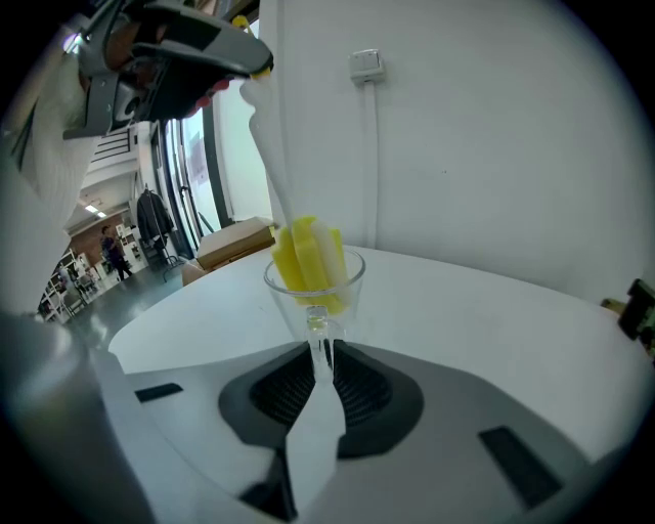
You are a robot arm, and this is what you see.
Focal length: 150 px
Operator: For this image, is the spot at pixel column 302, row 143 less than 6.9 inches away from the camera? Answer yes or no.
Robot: No.
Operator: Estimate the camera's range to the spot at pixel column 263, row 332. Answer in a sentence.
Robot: The depth is 7.4 inches.
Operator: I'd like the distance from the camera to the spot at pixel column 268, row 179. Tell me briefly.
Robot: 18.5 inches from the camera.
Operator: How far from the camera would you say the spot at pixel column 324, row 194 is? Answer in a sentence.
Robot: It's roughly 17.1 inches from the lens.
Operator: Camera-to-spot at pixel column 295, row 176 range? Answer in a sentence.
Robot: It's roughly 17.4 inches from the lens.
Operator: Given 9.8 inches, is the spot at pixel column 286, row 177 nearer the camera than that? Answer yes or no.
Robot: No.
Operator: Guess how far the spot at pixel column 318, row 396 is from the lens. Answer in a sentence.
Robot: That's 4.4 inches.
